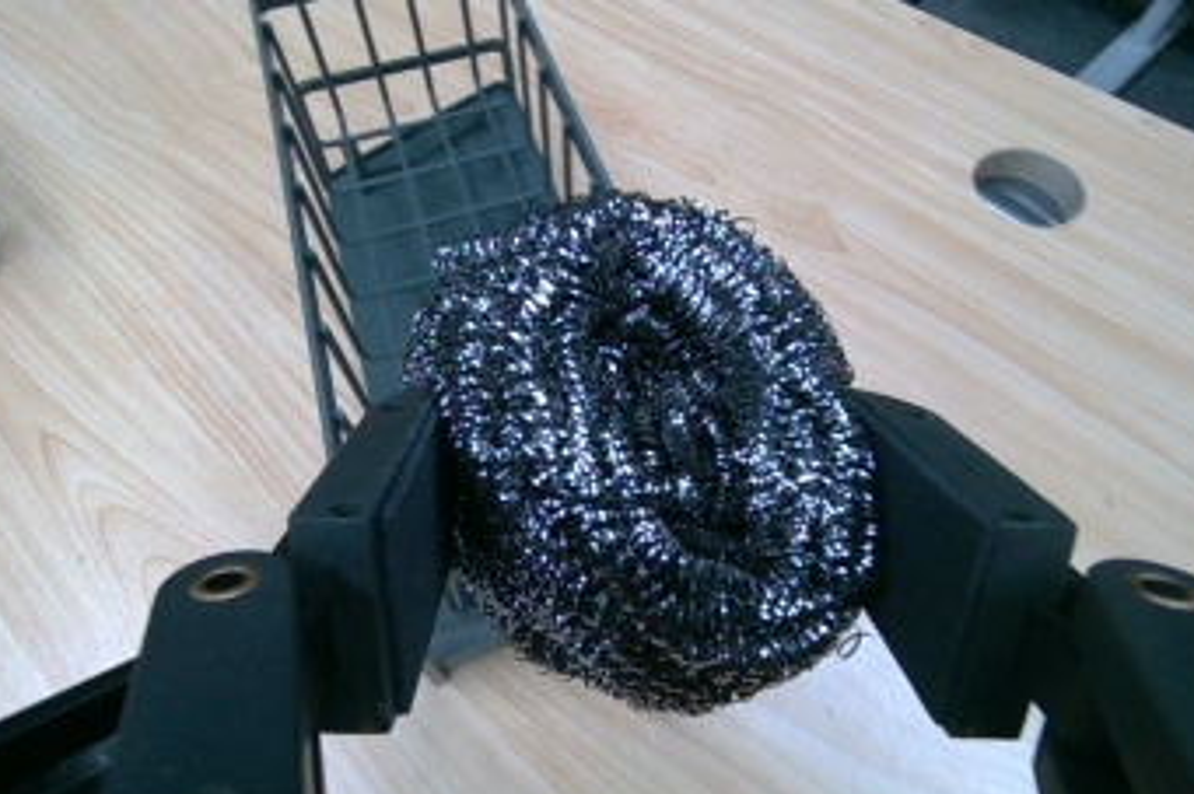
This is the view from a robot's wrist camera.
What width must the gripper clear to close on the scourer in millimetres?
Answer: 48 millimeters
From the scourer at [628, 358], how far is the basket at [432, 138] in millimetres?
Answer: 270 millimeters
What depth does the camera see the scourer at in millimetres?
Answer: 93 millimeters
